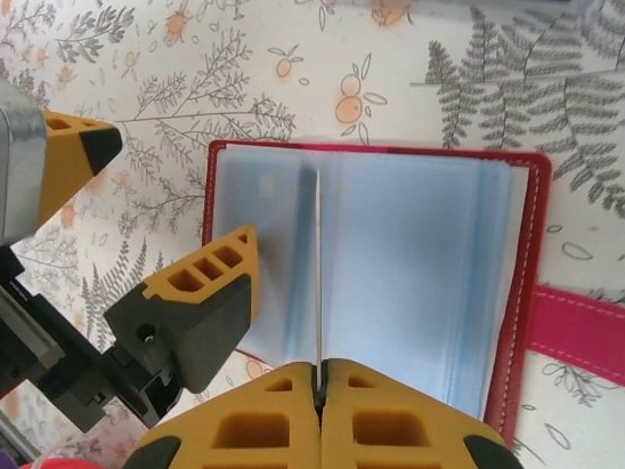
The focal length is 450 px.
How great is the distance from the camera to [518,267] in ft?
0.48

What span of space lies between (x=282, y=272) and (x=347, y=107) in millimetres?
78

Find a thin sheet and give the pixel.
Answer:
(317, 269)

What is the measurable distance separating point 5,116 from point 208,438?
94mm

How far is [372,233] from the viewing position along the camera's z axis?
0.582 ft

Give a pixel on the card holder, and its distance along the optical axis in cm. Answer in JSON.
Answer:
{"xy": [408, 235], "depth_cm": 16.8}

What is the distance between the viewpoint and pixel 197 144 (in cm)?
24.6

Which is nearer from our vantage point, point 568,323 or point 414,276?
point 568,323

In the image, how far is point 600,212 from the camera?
5.24 inches

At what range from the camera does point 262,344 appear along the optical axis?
0.695 ft

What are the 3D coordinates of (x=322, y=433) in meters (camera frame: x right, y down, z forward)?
(0.001, 0.029, 0.066)

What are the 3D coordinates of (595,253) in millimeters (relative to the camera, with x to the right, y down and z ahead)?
(86, 6, 134)

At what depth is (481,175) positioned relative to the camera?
152mm

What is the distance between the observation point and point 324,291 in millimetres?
192

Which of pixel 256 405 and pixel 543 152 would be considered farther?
pixel 543 152

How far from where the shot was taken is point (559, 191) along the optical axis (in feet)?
0.46

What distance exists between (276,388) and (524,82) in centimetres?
12.5

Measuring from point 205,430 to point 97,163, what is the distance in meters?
0.20

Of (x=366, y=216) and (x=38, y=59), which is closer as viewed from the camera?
(x=366, y=216)
